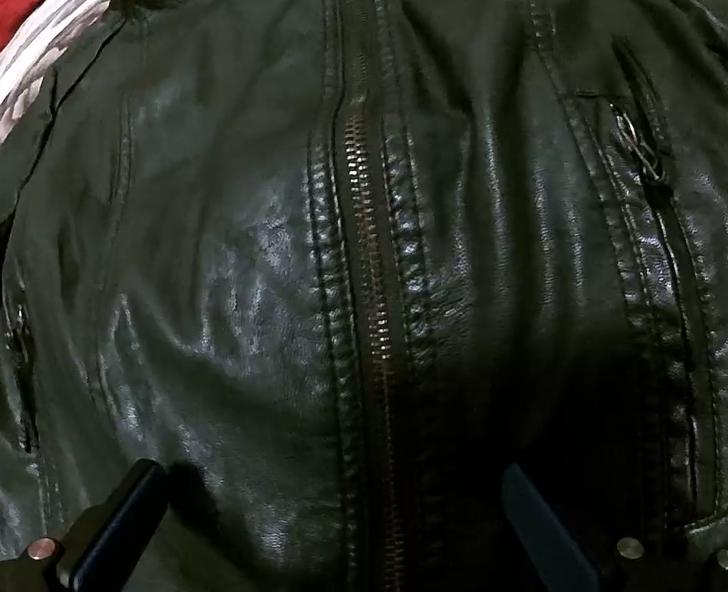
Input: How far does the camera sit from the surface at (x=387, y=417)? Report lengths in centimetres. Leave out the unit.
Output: 10.1
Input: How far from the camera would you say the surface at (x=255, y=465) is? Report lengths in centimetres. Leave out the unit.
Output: 10.5
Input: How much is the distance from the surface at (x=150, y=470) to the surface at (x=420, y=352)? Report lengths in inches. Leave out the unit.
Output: 3.3
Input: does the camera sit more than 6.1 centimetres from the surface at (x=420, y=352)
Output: Yes
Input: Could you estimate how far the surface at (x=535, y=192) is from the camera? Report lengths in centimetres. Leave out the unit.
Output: 10.9
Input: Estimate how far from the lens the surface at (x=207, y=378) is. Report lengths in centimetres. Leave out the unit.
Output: 11.5
